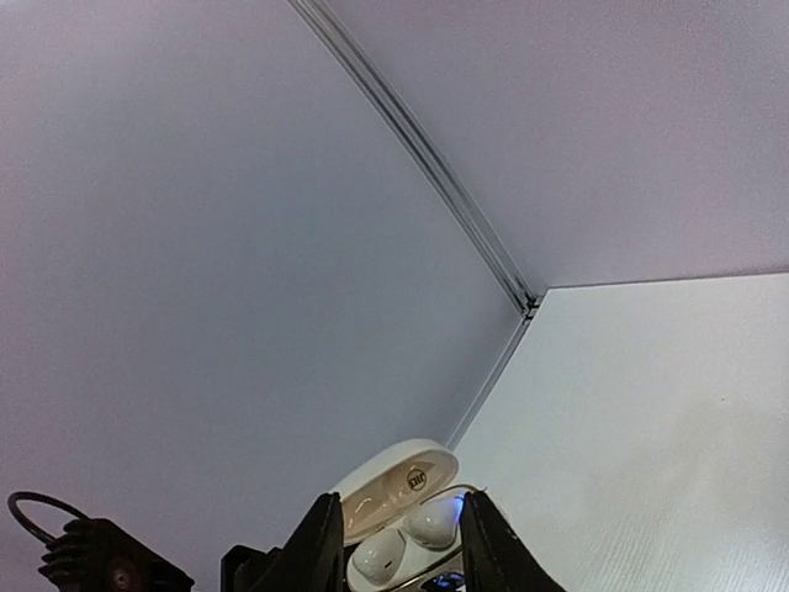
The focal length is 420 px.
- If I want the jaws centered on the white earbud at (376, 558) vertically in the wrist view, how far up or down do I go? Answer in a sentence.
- Seen from the wrist camera, the white earbud at (376, 558) sits off the gripper axis vertically, at 2.7 centimetres down.
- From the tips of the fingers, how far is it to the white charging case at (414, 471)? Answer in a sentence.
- The distance separating the white charging case from the fingertips is 2.4 centimetres.
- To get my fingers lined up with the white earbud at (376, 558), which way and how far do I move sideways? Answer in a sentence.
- The TCP must translate sideways to align with the white earbud at (376, 558), by 0.7 centimetres left.
